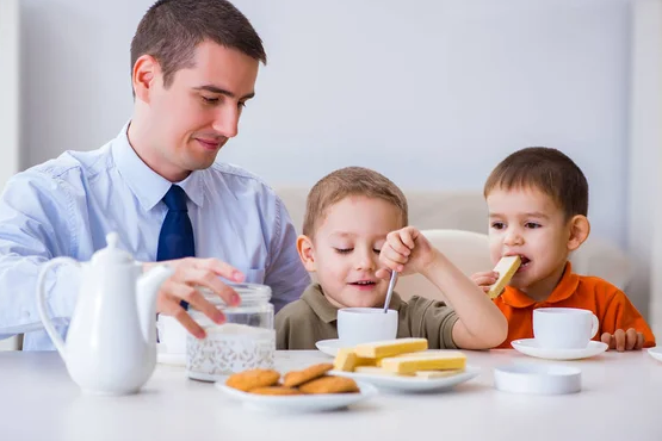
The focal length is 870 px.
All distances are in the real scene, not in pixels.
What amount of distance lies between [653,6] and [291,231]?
2.07 meters

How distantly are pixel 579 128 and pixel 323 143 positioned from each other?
3.53 feet

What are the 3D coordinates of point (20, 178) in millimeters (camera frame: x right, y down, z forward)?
(-616, -84, 1721)

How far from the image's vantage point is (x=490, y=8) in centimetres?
355

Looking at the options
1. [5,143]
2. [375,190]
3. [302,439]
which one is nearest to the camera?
[302,439]

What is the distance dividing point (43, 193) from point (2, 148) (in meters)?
1.51

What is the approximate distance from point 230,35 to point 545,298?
2.93ft

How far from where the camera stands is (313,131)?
11.3 feet

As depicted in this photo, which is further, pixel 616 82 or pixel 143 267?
pixel 616 82

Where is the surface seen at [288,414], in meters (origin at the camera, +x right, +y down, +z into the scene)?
(-0.05, 0.21, 0.95)

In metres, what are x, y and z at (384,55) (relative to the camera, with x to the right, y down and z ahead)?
(0.22, -0.66, 3.49)

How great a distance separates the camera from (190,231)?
1815 millimetres

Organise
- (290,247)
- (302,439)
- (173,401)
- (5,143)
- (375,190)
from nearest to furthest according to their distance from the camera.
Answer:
(302,439)
(173,401)
(375,190)
(290,247)
(5,143)

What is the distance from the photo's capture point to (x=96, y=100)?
3.31 meters

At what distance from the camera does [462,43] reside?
3522 mm

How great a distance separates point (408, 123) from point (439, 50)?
0.32m

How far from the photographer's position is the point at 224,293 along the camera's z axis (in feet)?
3.48

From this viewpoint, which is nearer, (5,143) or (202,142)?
(202,142)

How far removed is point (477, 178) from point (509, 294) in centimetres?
165

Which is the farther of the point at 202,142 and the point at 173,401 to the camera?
the point at 202,142

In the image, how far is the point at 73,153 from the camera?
1882mm

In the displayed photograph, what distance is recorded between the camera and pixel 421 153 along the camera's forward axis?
351 centimetres

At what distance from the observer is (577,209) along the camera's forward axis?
201cm
